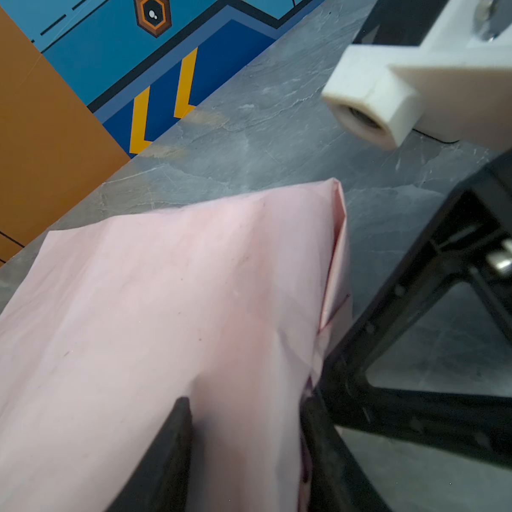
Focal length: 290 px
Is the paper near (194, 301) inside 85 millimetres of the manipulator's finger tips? yes
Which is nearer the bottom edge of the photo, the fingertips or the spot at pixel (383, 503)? the spot at pixel (383, 503)
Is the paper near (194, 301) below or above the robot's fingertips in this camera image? above
